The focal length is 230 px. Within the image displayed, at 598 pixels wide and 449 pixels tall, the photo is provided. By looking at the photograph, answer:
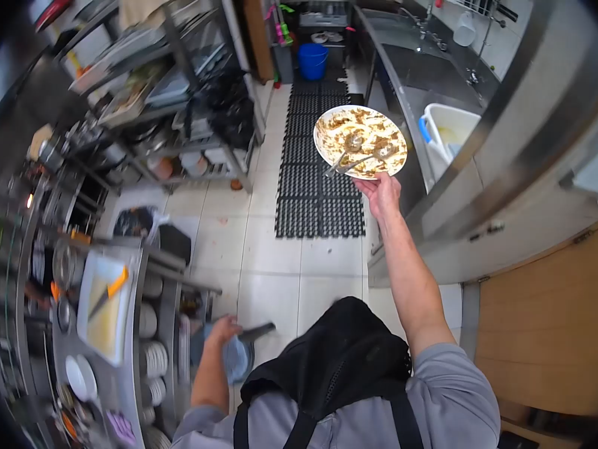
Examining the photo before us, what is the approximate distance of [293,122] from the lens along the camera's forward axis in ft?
6.343

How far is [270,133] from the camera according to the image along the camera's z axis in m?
1.946

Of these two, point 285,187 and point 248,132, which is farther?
point 285,187

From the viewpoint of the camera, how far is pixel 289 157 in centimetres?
180.0

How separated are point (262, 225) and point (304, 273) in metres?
0.452

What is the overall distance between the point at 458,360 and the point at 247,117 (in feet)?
3.990

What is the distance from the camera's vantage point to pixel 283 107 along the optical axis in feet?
6.654

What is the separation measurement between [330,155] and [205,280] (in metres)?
1.287

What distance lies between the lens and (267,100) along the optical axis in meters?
2.090

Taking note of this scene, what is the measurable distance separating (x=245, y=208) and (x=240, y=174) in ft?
0.872

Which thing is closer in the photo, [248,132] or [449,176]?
[449,176]

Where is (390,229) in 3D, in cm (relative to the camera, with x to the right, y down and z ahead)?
(19.2, 1.1, 45.5)

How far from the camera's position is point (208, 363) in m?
0.461

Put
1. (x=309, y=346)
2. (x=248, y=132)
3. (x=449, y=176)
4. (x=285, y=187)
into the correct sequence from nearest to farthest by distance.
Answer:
(x=309, y=346)
(x=449, y=176)
(x=248, y=132)
(x=285, y=187)

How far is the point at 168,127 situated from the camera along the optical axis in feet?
4.089

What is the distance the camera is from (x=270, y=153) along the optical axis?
182.2 centimetres

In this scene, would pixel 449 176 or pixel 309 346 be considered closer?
pixel 309 346

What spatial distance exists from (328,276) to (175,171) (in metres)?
1.378

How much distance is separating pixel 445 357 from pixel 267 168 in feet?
5.691

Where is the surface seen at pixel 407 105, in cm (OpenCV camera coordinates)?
(43.0, -47.7, 75.6)

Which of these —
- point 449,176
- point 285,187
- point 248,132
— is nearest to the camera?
point 449,176

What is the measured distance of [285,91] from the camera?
84.21 inches

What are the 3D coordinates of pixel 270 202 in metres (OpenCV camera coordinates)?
(-0.210, -0.155, 1.657)
